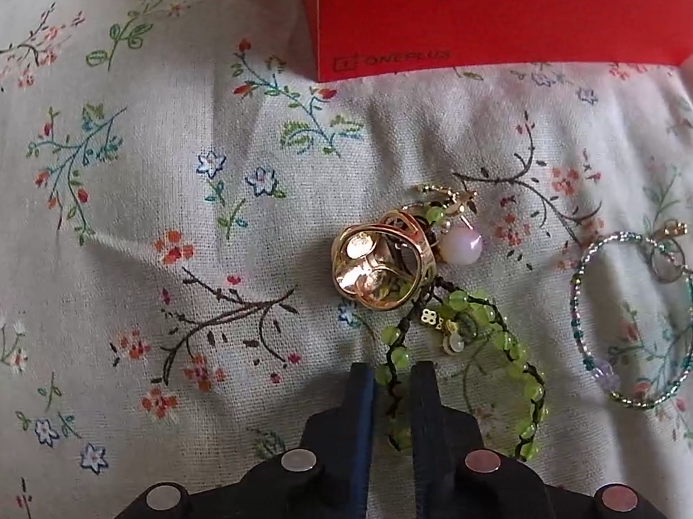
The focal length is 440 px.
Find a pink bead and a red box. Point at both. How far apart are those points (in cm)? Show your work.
Pink bead: at (461, 246), depth ≈ 12.9 cm
Red box: at (389, 9), depth ≈ 11.2 cm
Offset in the image plane ≈ 7.2 cm
Depth offset = 12.9 − 11.2 = 1.7 cm
Distance = √(offset in the image plane² + depth offset²) = √(7.2² + 1.7²) = 7.4 cm
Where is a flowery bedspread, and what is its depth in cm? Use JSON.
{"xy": [132, 147], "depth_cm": 11.9}
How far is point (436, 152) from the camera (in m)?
0.14
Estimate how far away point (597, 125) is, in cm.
14.6
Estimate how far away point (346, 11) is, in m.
0.11
